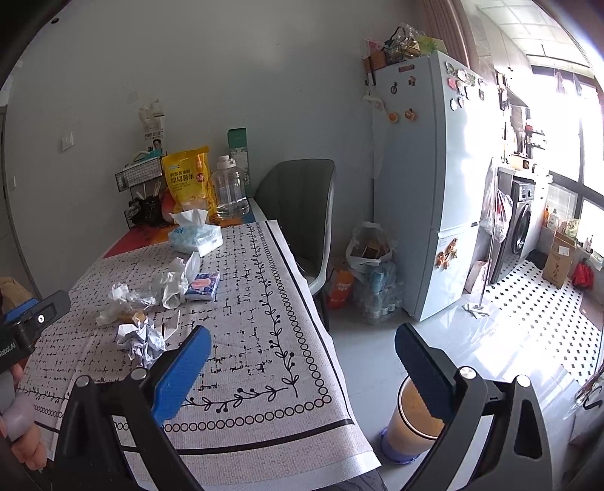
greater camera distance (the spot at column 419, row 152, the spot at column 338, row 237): The spot at column 338, row 237
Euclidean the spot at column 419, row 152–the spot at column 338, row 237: 71.3 cm
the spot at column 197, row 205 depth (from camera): 70.5 cm
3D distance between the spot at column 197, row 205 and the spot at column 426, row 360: 77.6 cm
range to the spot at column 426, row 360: 7.7 cm
